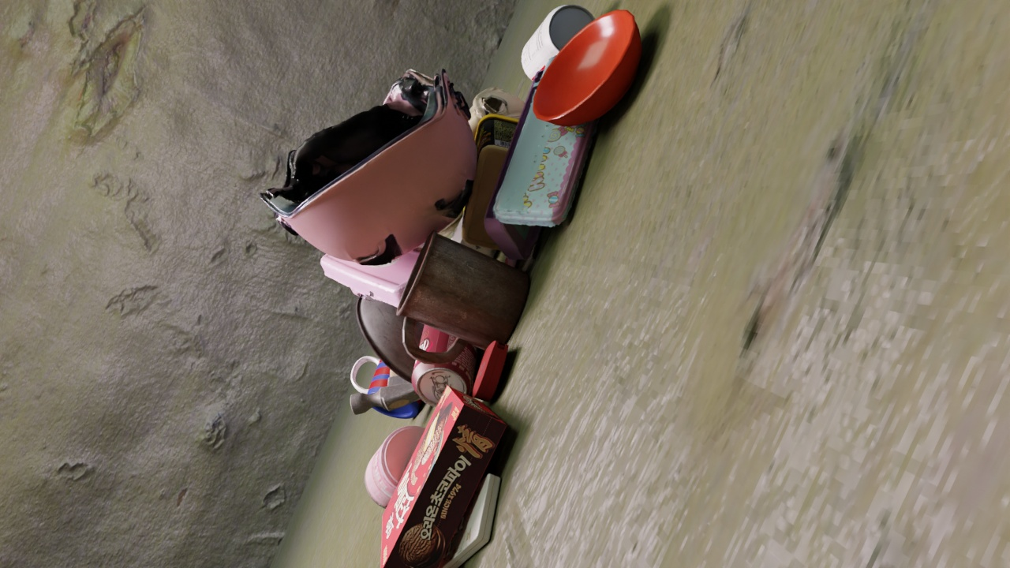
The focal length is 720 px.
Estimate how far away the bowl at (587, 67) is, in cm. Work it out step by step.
Endpoints: (535, 116), (634, 17)
Physical span ≈ 12.8 cm
Span in pixels = √((634 - 535)² + (116 - 17)²) = 140 px
Depth = focal length · physical span / span in pixels = 720 · 12.8 / 140 = 65.8 cm
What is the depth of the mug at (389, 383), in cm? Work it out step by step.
Endpoints: (350, 404), (423, 404)
Physical span ≈ 10.2 cm
Span in pixels = 423 - 350 = 73 px
Depth = focal length · physical span / span in pixels = 720 · 10.2 / 73 = 100.6 cm
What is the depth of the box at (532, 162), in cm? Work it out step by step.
Endpoints: (549, 65), (491, 237)
Physical span ≈ 18.2 cm
Span in pixels = √((549 - 491)² + (237 - 65)²) = 182 px
Depth = focal length · physical span / span in pixels = 720 · 18.2 / 182 = 72.0 cm
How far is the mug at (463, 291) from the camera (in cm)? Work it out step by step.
Endpoints: (411, 272), (520, 317)
Physical span ≈ 11.5 cm
Span in pixels = √((520 - 411)² + (317 - 272)²) = 118 px
Depth = focal length · physical span / span in pixels = 720 · 11.5 / 118 = 70.2 cm
